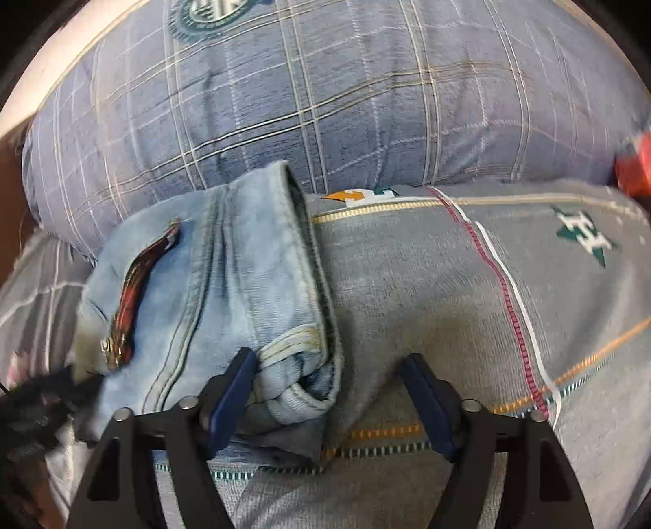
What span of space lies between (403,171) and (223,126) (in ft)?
0.79

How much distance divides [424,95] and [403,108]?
3.7cm

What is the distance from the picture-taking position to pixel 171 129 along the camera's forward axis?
0.744ft

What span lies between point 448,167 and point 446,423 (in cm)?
34.7

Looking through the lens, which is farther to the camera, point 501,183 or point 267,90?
point 501,183

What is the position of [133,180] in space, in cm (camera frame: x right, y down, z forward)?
(-27.9, -15.1, 25.2)

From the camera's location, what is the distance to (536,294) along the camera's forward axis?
15.3 cm

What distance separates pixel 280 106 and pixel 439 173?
0.23 metres

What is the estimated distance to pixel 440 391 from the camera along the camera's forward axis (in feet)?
0.27

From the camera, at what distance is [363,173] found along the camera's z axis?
0.30m

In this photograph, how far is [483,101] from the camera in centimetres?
22.9

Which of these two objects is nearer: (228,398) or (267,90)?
(228,398)

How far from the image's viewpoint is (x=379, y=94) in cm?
23.3

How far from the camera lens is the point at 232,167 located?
273 millimetres

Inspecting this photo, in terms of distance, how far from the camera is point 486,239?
19.8cm

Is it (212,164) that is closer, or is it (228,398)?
(228,398)

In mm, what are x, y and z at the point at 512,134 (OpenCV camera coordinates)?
(288, -235, 256)
